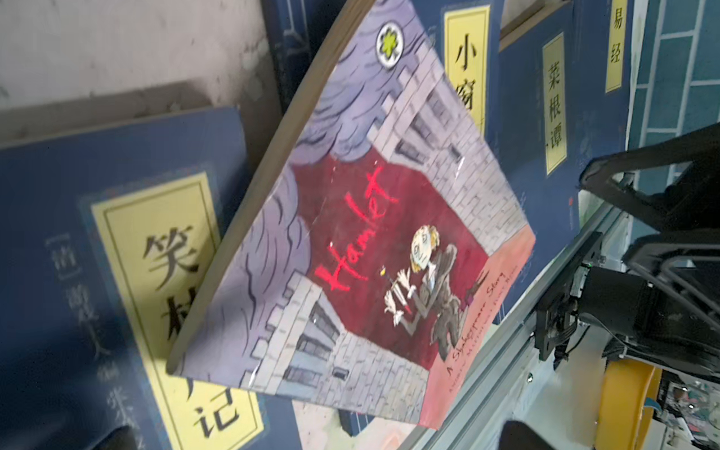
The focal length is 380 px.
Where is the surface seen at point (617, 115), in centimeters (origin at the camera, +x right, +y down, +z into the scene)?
(25.8, -10.4, 41.9)

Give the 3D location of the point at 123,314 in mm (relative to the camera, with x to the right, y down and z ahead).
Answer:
(-61, 21, 91)

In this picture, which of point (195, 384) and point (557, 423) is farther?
point (557, 423)

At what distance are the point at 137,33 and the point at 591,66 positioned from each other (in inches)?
15.19

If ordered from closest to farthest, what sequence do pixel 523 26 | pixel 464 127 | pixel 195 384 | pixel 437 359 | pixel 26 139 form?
pixel 26 139 → pixel 195 384 → pixel 464 127 → pixel 437 359 → pixel 523 26

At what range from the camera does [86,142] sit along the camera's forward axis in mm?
81

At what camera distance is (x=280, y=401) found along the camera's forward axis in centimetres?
13.5

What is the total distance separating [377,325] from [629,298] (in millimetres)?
363

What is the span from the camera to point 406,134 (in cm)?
14.2

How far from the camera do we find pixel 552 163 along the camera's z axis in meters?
0.32

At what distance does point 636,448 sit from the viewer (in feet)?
2.84

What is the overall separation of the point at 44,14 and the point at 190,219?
0.06m

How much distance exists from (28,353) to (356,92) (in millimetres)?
108

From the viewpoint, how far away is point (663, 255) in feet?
0.58

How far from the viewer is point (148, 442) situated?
0.332 feet

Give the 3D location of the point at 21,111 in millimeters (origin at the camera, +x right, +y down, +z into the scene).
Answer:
(-80, -25, 80)

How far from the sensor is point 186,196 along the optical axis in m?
0.10

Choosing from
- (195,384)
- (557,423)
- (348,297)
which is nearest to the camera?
(195,384)

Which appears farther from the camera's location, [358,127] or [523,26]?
[523,26]

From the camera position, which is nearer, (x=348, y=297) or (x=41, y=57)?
(x=41, y=57)

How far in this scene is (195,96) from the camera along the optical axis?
110 mm

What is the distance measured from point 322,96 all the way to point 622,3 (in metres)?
0.40

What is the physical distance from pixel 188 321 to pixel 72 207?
4.0 cm
